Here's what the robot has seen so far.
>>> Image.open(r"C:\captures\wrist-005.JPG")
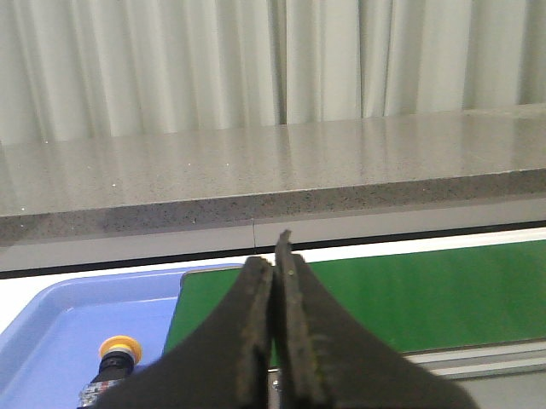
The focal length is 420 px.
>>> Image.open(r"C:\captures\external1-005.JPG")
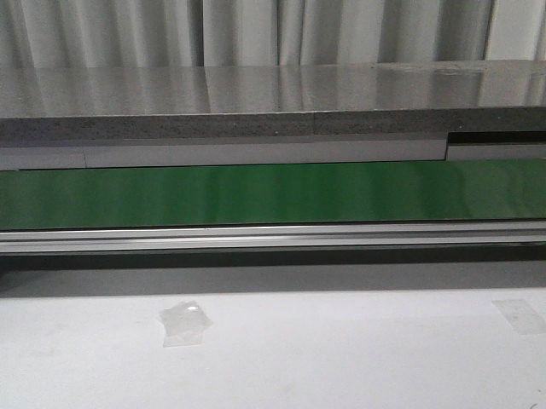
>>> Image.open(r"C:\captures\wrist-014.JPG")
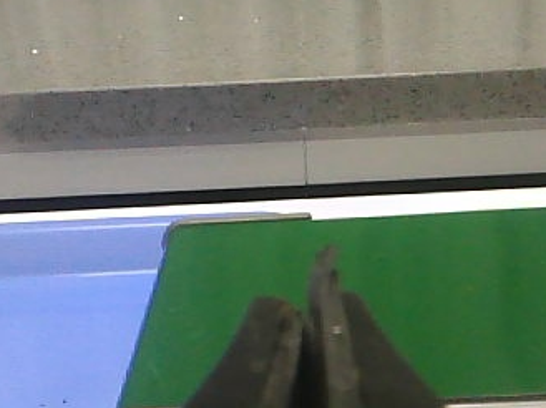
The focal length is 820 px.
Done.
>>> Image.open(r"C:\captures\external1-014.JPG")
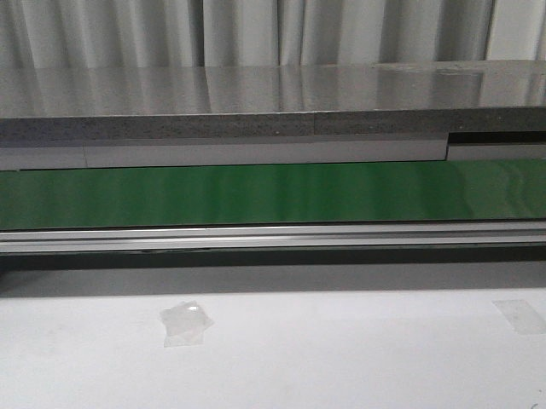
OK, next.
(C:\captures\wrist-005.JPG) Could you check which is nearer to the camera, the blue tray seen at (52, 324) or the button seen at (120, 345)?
the button
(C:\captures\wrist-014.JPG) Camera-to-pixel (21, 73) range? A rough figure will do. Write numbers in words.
sixty-two centimetres
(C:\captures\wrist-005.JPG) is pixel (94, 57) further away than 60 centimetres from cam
yep
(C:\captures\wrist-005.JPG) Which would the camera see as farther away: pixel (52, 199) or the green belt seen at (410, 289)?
pixel (52, 199)
